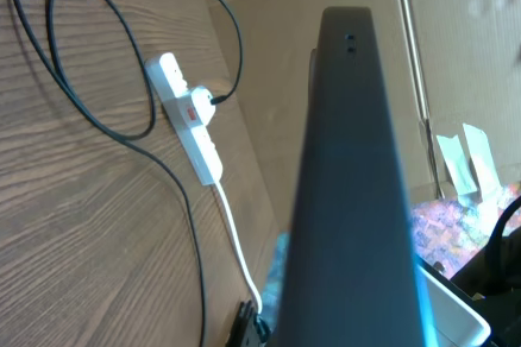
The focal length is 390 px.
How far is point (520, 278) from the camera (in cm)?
20.7
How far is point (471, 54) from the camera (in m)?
0.907
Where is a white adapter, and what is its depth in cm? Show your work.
Pixel: (189, 108)
Edges: (164, 54), (222, 170)
Span in the image = sqrt((222 - 164)^2 + (170 - 54)^2) = 130 px
Actual span: about 19.9 cm
Distance from the camera = focal length * actual span / span in the image = 390 * 19.9 / 130 = 59.7 cm
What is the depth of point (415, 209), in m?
1.056
